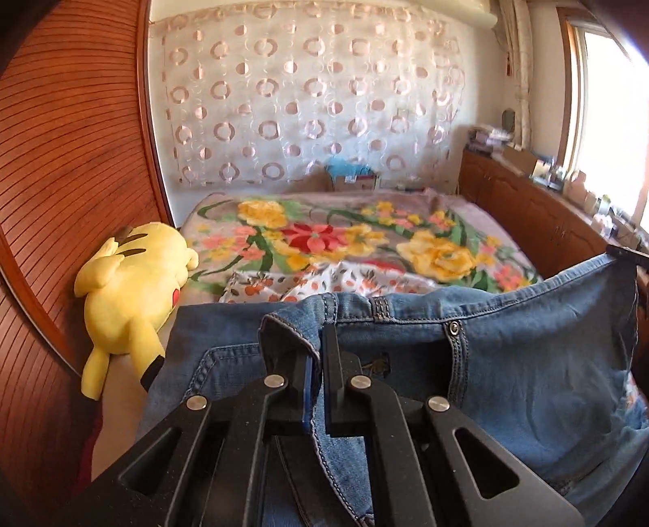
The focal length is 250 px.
[INFO] pixel x=127, y=217 camera distance (inches): 24.0
[INFO] estimated 3D distance, pixel x=205, y=270 to pixel x=127, y=217 (inches): 13.5
[INFO] more distant of pixel x=184, y=118 / pixel x=205, y=270: pixel x=184, y=118
[INFO] pixel x=427, y=170 z-depth (inches): 68.5
[INFO] pixel x=517, y=179 z-depth (inches): 46.4
[INFO] depth at pixel x=123, y=187 (inches): 22.6
[INFO] pixel x=325, y=116 camera depth (inches): 58.2
